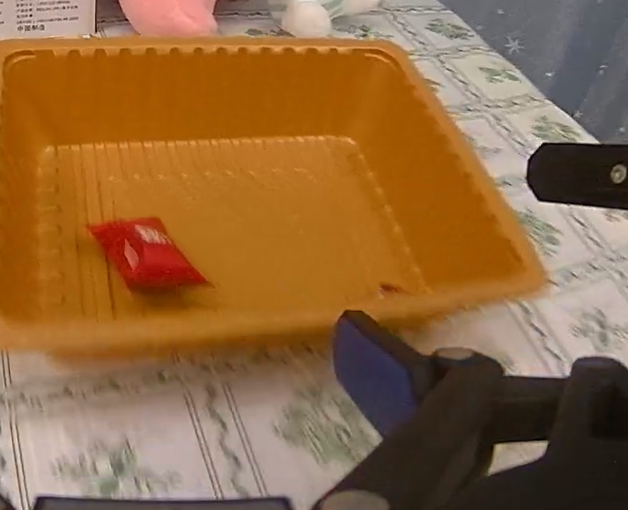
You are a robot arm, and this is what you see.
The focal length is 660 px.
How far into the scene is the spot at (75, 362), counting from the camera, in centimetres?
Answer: Roughly 29.4 centimetres.
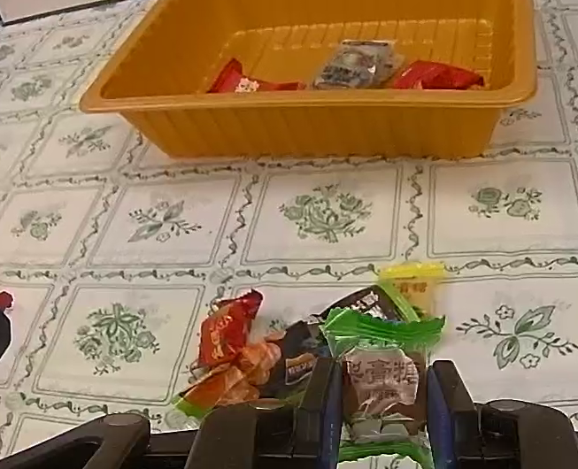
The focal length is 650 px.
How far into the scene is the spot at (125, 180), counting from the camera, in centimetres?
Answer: Roughly 43.5 centimetres.
